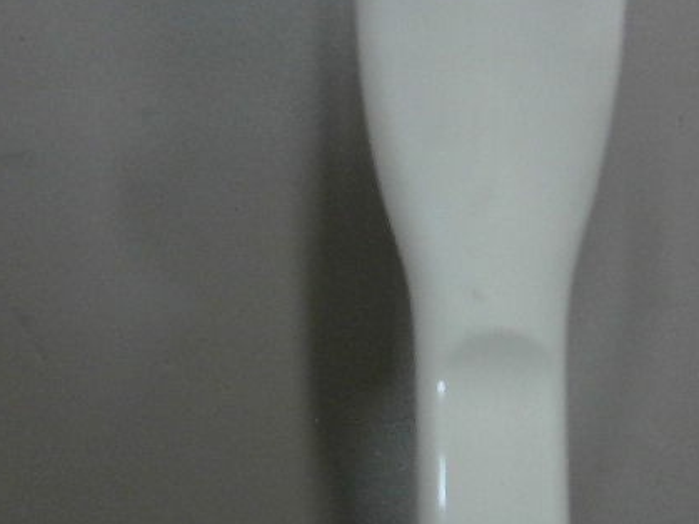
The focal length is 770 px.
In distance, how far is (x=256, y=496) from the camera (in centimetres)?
29.4

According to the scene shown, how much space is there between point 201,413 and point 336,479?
0.184ft

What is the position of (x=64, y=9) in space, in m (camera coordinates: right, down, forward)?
(-0.098, -0.088, 0.274)

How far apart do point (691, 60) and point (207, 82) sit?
177mm

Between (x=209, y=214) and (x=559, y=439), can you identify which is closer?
(x=559, y=439)

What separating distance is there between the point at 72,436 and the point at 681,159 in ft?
0.809

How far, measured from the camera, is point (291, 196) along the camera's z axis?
11.07 inches

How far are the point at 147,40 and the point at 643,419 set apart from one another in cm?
23.0

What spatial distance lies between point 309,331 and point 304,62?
0.319 feet

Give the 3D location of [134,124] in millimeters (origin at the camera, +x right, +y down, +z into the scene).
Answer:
(-76, -49, 278)

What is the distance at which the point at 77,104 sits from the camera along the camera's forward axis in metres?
0.277

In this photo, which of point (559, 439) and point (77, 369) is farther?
point (77, 369)

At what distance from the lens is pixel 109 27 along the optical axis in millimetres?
274

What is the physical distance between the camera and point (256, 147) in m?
0.279

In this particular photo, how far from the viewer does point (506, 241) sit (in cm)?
14.9

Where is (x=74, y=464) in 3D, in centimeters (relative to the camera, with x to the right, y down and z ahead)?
(-10.0, 7.4, 29.2)

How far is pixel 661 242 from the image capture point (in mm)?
283

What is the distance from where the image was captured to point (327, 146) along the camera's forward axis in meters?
0.279

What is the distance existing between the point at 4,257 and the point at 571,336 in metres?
0.208

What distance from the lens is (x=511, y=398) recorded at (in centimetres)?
14.7
